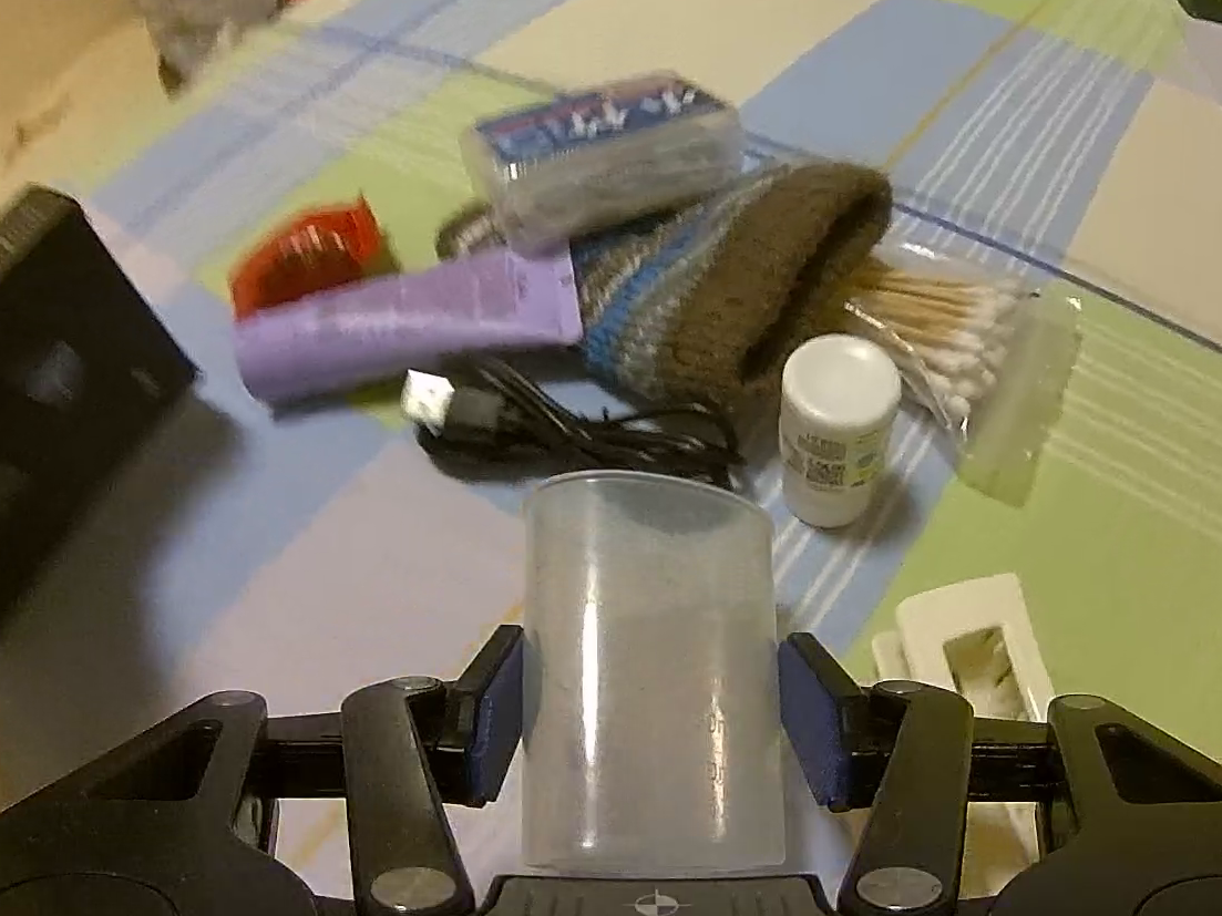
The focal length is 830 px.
If this photo were rotated 180 degrees, which side of the purple tube would the white bottle at <838, 381> be on: right or left?
left
Should a gripper that must stay clear of the white bottle at <838, 381> avoid moving right from the purple tube, as seen by the camera?
yes
